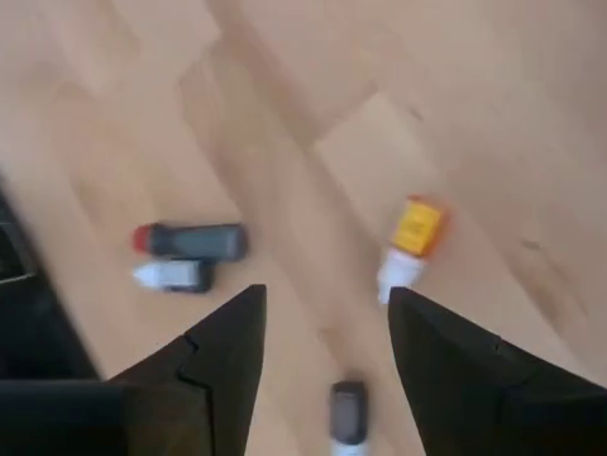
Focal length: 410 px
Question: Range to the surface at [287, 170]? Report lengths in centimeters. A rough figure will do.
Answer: 21 centimeters

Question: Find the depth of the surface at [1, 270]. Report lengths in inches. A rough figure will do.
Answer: 10 inches

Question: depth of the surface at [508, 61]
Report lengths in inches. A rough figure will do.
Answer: 7 inches

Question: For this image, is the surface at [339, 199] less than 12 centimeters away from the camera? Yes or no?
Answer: no

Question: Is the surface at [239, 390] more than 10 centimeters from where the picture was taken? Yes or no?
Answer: no

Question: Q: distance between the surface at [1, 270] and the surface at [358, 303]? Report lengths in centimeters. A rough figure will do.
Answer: 22 centimeters

